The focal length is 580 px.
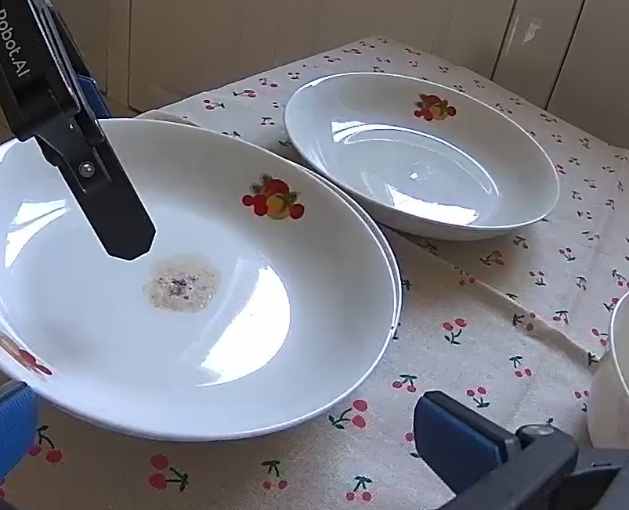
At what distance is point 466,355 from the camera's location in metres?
0.268

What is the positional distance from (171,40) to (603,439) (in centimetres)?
107.4

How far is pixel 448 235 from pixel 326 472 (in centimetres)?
14.7

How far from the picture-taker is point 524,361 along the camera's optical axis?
27.1 centimetres

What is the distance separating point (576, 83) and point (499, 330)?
55.4 centimetres

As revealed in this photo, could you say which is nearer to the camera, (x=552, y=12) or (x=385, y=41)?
(x=385, y=41)

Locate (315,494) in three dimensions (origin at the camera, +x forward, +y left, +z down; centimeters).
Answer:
(20.2, -0.2, 8.8)

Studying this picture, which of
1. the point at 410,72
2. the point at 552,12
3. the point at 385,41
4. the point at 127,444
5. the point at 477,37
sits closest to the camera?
the point at 127,444

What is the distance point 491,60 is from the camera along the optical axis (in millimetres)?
754

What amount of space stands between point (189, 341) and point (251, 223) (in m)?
0.076

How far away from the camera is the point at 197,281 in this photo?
0.846 feet

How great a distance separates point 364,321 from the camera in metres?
0.230

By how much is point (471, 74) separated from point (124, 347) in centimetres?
44.8

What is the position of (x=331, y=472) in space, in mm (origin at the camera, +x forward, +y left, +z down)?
(210, -8, 81)

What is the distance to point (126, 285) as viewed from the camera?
24.5 cm

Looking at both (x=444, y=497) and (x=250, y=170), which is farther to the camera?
(x=250, y=170)

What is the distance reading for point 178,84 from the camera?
3.701 feet

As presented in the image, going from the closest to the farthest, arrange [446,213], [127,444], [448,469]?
[448,469] → [127,444] → [446,213]

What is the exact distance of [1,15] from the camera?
0.134 metres

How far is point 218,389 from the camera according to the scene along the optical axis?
21.4 centimetres

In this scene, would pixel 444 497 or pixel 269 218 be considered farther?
pixel 269 218

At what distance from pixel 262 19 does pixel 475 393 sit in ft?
2.768

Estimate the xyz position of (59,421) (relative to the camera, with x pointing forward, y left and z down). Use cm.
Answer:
(20.1, 9.6, 6.4)
